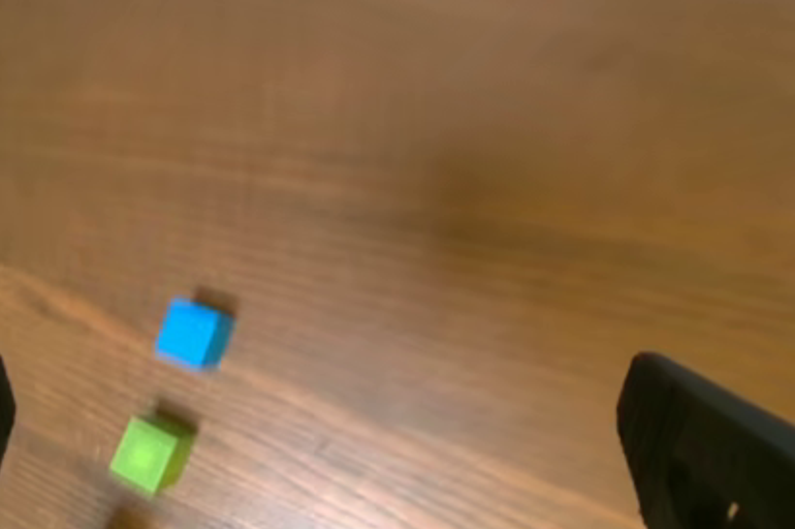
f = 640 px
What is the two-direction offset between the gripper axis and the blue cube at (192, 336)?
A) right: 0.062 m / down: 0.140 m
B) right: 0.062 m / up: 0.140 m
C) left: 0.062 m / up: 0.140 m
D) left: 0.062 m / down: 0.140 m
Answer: D
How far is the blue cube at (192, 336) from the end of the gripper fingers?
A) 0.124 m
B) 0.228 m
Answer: B
